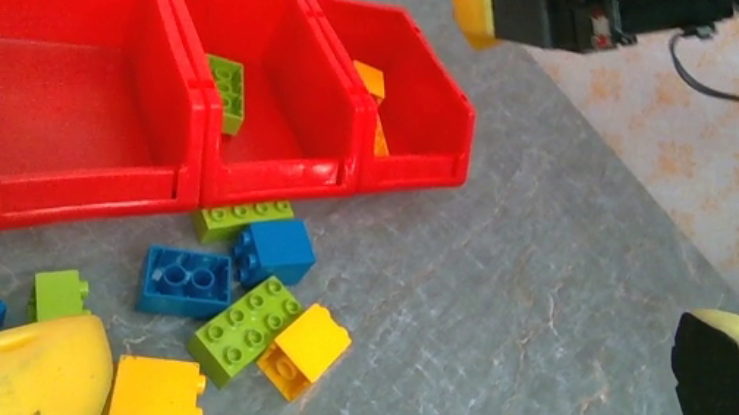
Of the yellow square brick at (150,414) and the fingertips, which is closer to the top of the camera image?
The fingertips
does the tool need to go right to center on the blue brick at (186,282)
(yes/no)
No
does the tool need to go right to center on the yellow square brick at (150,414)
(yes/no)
No
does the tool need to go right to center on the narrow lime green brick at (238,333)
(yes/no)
No
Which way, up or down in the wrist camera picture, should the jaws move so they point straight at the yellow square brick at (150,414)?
Down
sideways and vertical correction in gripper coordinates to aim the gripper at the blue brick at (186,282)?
11.5 centimetres to the left / 15.0 centimetres down
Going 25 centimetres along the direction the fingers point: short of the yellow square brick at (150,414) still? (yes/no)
No
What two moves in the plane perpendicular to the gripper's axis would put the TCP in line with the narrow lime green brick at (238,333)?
8.4 centimetres to the left / 17.3 centimetres down
